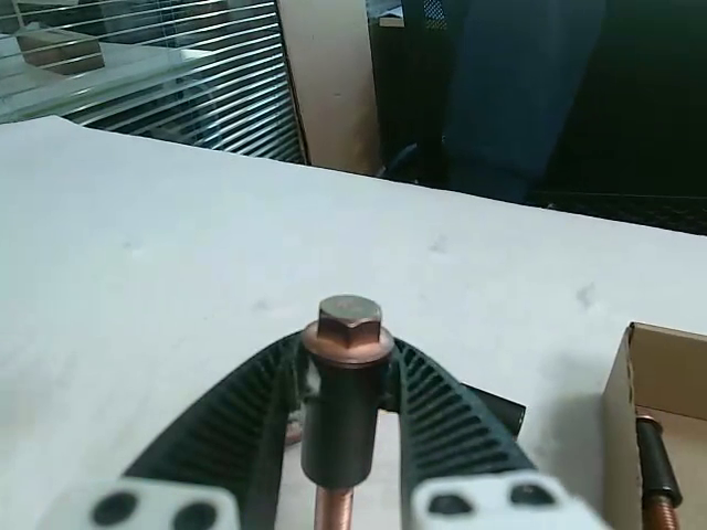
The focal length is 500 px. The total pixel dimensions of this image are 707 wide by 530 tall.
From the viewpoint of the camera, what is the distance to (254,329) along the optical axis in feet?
1.035

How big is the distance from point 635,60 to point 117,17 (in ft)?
3.301

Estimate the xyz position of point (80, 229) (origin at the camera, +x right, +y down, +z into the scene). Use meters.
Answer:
(-0.241, -0.031, 0.427)

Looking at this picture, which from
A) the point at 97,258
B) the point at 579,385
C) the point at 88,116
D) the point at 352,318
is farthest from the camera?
the point at 88,116

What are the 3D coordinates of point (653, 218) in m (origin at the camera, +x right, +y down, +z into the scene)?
(0.390, -0.063, 0.673)

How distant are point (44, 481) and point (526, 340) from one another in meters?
0.264

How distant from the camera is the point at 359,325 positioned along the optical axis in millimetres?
118

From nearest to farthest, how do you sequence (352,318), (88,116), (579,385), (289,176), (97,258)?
1. (352,318)
2. (579,385)
3. (97,258)
4. (289,176)
5. (88,116)

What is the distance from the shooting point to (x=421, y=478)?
8.2 cm

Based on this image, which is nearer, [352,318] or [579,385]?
[352,318]

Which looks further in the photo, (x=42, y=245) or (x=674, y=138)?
(x=674, y=138)

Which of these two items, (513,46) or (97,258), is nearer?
(97,258)

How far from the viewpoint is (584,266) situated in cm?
36.5

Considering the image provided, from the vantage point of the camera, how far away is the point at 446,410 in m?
0.100

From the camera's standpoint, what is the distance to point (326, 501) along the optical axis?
0.132 metres

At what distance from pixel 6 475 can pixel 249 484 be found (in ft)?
0.729

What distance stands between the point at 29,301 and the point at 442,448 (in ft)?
1.147

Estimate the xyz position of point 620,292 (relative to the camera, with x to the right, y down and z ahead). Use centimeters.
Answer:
(17.5, 1.8, 34.1)

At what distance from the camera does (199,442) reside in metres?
0.090

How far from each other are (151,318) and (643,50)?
1.740 ft

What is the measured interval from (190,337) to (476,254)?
212 millimetres

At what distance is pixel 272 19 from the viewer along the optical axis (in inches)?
51.01

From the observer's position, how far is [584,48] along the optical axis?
0.504 metres
